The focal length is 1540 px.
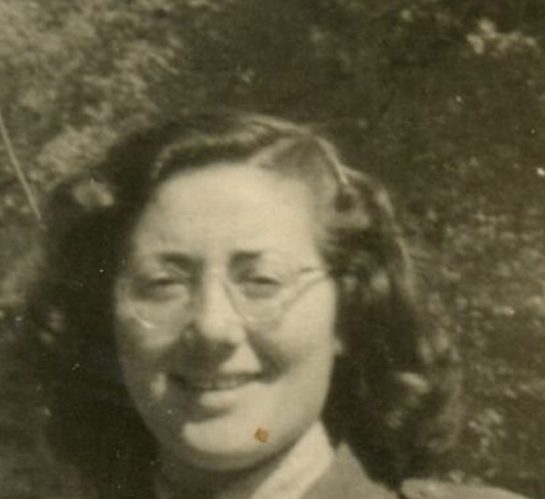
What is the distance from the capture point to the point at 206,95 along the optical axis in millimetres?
1395

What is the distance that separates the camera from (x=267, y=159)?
3.92 feet

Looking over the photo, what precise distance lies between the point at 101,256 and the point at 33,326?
11 cm

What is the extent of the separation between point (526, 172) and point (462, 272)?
118 millimetres

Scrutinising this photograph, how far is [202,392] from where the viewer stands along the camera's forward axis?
3.84 feet

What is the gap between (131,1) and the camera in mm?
1452

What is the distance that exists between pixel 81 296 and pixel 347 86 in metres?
0.34

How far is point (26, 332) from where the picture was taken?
4.30 feet

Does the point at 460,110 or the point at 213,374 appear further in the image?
the point at 460,110

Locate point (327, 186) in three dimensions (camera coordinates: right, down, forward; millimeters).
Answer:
(44, -50, 1227)

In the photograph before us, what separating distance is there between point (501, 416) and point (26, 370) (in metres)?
0.45

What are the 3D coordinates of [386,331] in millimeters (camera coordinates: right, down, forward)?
(93, 67, 1261)

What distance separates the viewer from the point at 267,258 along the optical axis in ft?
3.84

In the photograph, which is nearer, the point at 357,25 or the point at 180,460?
the point at 180,460

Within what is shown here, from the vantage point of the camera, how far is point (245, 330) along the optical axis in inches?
45.6

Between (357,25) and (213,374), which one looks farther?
(357,25)

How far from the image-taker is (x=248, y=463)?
3.91ft

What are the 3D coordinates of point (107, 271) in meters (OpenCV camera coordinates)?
(-0.13, 0.02, 1.23)

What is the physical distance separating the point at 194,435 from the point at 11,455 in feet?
0.84

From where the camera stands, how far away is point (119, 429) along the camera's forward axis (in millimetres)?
1269

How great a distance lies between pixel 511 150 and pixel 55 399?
0.49 m
